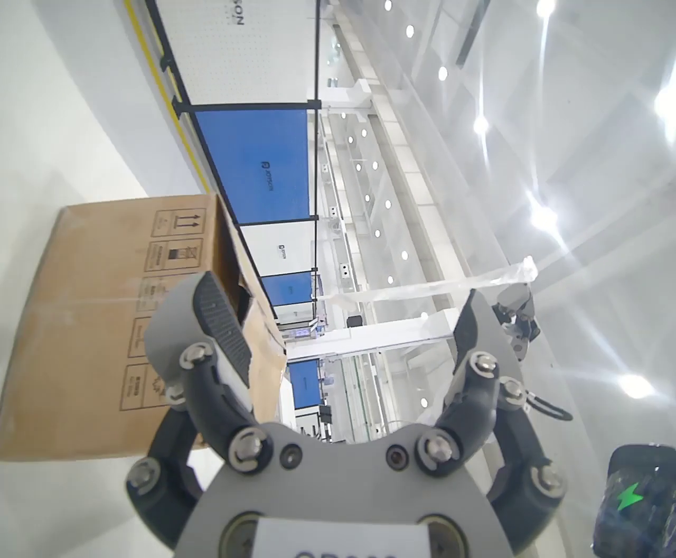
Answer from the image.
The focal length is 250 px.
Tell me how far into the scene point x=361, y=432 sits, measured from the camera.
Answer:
Around 245.2 in
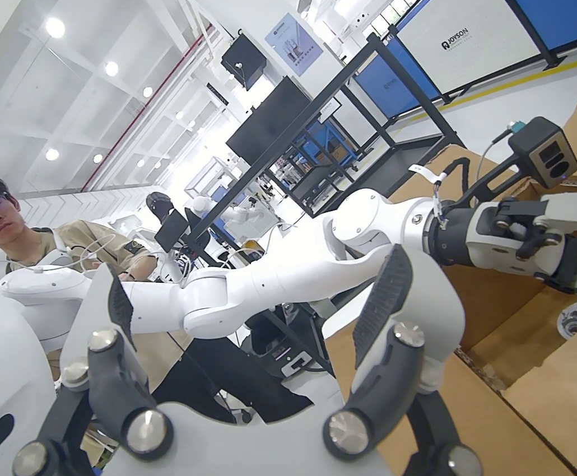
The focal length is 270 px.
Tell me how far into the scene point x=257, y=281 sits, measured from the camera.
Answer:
Around 17.0 in
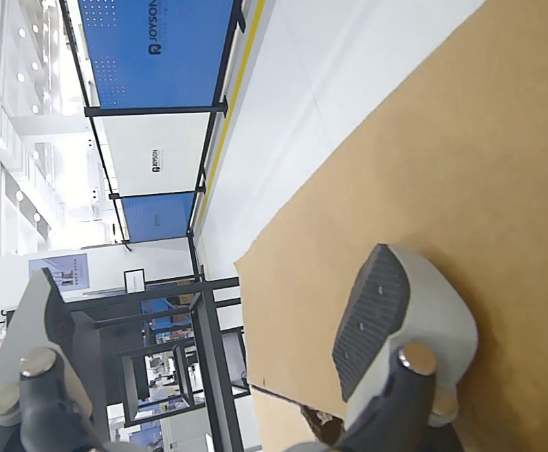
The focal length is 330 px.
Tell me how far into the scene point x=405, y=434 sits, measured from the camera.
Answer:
Around 2.5 in
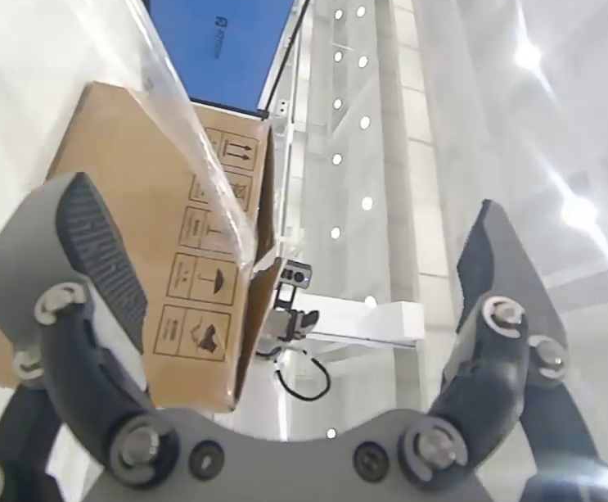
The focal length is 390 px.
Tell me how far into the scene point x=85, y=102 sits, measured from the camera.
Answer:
Around 12.3 in
